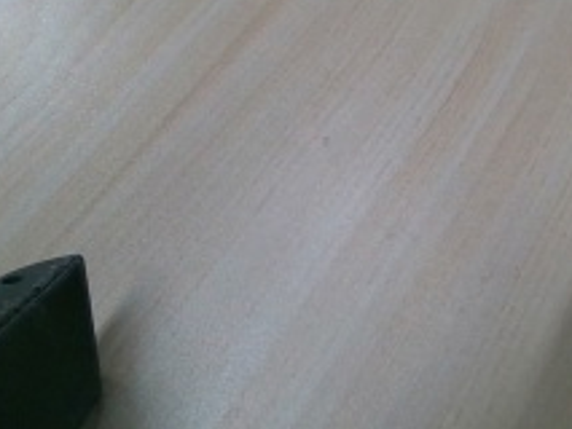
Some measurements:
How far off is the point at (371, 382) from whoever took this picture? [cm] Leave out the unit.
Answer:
9.6
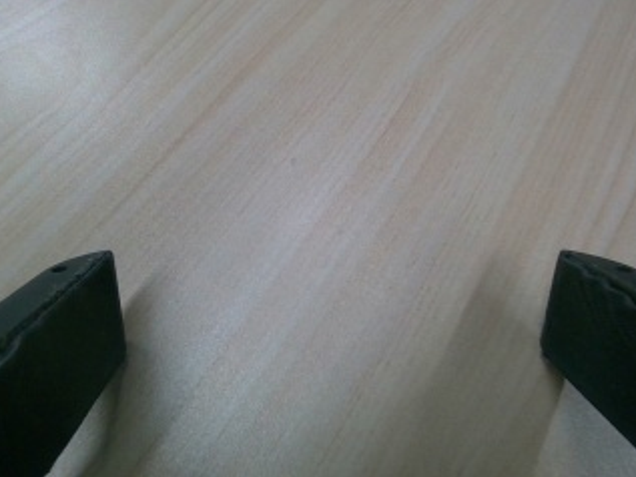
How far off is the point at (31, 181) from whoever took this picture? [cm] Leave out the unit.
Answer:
11.2
